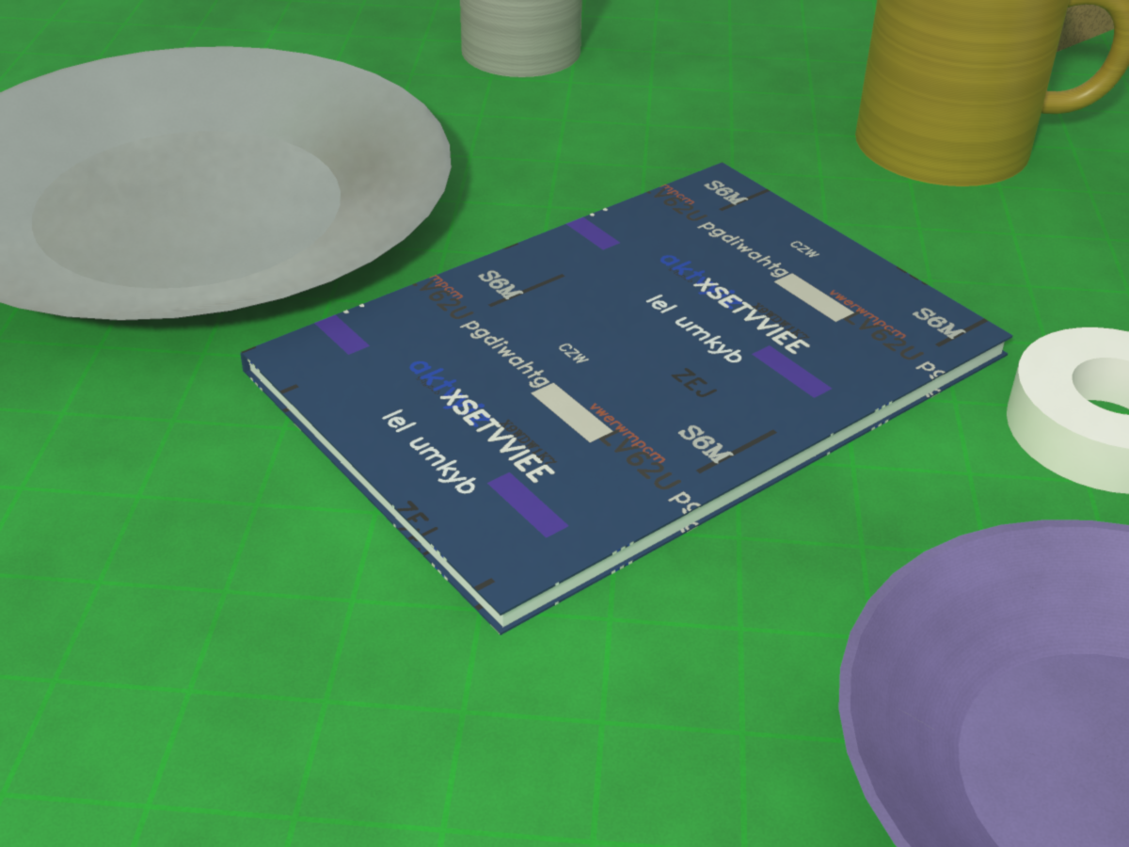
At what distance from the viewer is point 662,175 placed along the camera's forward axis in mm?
637

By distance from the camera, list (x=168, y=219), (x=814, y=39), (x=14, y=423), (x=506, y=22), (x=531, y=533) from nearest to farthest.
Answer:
1. (x=531, y=533)
2. (x=14, y=423)
3. (x=168, y=219)
4. (x=506, y=22)
5. (x=814, y=39)

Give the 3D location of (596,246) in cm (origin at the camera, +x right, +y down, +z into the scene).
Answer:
(1.3, -7.0, 57.5)

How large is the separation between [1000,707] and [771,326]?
179mm

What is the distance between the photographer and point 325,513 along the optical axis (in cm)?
46.7

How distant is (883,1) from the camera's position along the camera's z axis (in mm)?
616

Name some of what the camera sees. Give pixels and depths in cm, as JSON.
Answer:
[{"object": "plate", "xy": [205, 180], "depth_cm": 61.9}]

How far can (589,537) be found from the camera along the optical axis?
1.466 feet

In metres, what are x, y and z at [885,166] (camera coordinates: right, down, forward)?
(0.143, -0.114, 0.645)

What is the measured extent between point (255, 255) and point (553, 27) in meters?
0.210

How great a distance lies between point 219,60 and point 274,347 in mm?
215

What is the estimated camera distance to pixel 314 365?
51.1 cm

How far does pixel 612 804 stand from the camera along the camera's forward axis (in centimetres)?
38.2

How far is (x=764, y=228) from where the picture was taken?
1.927ft

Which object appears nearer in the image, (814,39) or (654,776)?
(654,776)

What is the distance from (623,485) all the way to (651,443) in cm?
2.3

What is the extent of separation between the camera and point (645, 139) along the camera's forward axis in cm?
66.2

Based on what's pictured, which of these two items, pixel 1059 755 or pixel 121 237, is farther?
pixel 121 237
